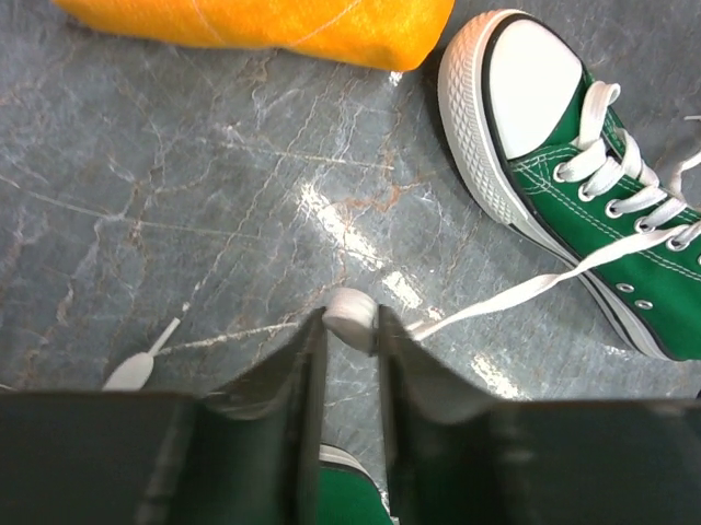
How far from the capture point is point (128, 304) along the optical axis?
6.76 inches

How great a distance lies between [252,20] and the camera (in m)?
0.147

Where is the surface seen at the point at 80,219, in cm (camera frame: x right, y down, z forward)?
(-10.6, -1.7, 16.3)

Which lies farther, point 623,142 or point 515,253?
point 515,253

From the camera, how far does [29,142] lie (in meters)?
0.156

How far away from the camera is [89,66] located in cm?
16.1

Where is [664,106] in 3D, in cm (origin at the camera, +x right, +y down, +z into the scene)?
(21.4, -11.0, 29.6)

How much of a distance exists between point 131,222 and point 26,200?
3.5 cm

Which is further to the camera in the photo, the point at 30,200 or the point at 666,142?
the point at 666,142

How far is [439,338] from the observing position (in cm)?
23.2

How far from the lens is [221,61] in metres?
0.180

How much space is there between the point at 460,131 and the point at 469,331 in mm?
108

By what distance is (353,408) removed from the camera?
21.5 centimetres

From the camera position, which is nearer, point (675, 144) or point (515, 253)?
point (515, 253)

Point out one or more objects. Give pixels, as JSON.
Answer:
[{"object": "white lace", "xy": [352, 316]}]

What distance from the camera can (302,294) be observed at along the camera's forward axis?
0.200 m

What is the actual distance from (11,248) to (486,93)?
200mm

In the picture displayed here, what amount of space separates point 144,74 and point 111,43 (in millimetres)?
15
